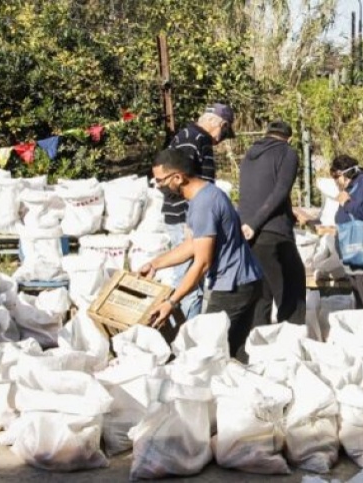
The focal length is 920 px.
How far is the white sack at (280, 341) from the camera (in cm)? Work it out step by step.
Endpoints: (245, 344), (306, 338)
True size ≈ 32.3 cm
Apparent size = √((306 − 245)² + (344 − 338)²) = 61 px
Distance from the camera = focal length × true size / apparent size = 920 × 32.3 / 61 = 487.1 cm
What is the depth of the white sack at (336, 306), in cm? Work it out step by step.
Endpoints: (324, 296), (324, 341)
True size ≈ 30.0 cm
Apparent size = 341 − 296 = 45 px
Distance from the camera = focal length × true size / apparent size = 920 × 30.0 / 45 = 613.3 cm
